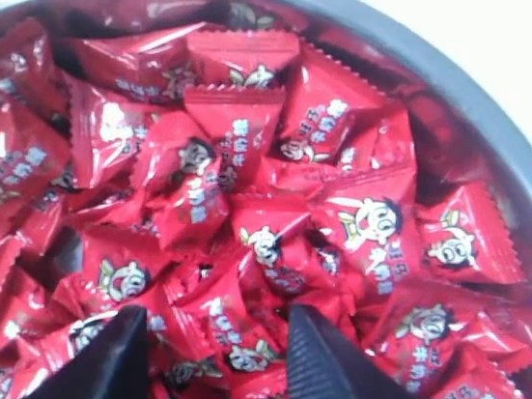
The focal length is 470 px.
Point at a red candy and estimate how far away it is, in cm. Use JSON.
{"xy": [466, 239], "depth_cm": 13.7}
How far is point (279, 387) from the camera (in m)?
0.128
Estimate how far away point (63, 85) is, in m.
0.137
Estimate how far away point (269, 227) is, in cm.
12.8
